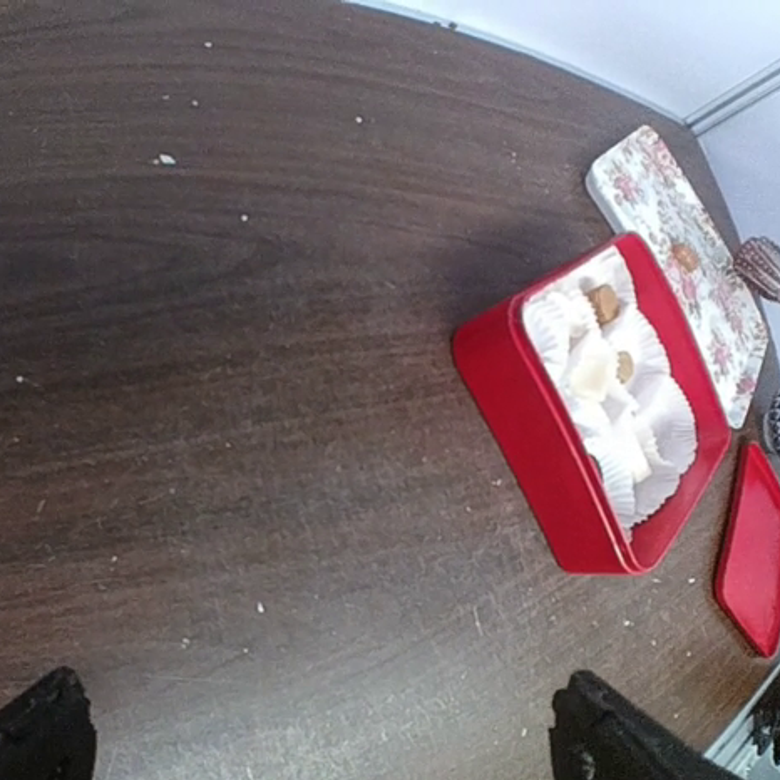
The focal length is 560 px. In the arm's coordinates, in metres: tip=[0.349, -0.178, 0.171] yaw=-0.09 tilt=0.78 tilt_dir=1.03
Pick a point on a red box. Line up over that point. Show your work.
Red box: at (501, 369)
Where the gripper would land: (177, 621)
Offset right in the image ≈ 0.160 m
Offset up in the image ≈ 0.131 m
Image right, in the arm's axes = (cos(yaw), sin(yaw)) = (cos(-0.09), sin(-0.09)) = (0.996, -0.090)
Image up, in the arm's axes = (-sin(yaw), cos(yaw)) = (0.090, 0.996)
Move = offset right · image right + offset up · image up = 0.160 · (0.996, -0.090) + 0.131 · (0.090, 0.996) = (0.171, 0.116) m
New position = tip + move = (0.349, -0.178) + (0.171, 0.116) = (0.520, -0.062) m
Distance to move = √(0.171² + 0.116²) = 0.207 m
Lined up before moving (within 0.02 m)? 0.207 ≥ 0.02, so no
